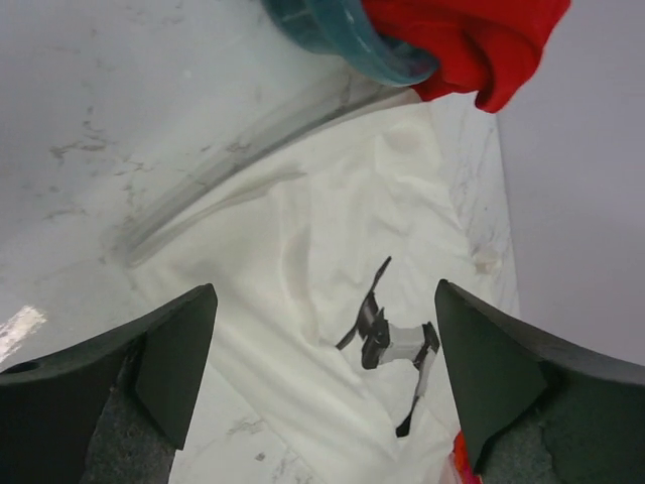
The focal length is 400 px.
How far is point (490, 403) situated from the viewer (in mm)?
98

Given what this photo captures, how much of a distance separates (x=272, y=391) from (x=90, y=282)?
16.9 centimetres

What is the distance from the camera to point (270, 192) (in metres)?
0.278

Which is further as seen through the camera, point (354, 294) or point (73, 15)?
point (354, 294)

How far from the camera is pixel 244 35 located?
242mm

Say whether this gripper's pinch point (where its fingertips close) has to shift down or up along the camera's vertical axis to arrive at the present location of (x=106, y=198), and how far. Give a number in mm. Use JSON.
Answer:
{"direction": "up", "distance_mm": 41}

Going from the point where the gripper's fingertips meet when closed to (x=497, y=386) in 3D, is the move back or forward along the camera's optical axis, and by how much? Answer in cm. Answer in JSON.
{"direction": "back", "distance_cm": 5.5}

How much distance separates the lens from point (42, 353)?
185 millimetres

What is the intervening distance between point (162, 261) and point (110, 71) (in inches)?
3.97

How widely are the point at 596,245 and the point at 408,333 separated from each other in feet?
1.437

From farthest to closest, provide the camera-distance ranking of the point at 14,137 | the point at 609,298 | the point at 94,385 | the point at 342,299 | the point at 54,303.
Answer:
1. the point at 609,298
2. the point at 342,299
3. the point at 54,303
4. the point at 14,137
5. the point at 94,385

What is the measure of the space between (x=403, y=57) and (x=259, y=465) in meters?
0.317

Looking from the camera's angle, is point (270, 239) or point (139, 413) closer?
point (139, 413)

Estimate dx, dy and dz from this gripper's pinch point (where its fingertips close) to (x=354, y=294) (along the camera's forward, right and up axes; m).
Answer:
(0.229, 0.027, -0.030)

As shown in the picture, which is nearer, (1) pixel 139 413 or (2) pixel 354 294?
(1) pixel 139 413

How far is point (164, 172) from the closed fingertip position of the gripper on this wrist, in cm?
12.6

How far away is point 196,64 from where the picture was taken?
221 millimetres

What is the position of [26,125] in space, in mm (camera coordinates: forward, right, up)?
(167, -129, 51)

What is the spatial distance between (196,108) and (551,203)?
0.642 metres

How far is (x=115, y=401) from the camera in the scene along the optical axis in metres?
0.079

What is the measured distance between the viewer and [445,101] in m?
0.468

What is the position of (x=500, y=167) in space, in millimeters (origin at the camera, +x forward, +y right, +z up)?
(660, 289, 127)

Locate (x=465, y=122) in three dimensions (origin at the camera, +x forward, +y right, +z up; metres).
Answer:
(0.520, 0.181, 0.160)

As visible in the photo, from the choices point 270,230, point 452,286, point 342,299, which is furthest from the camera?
point 342,299

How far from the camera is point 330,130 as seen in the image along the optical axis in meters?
0.311

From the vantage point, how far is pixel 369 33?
0.664 ft

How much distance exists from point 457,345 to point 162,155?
17.9cm
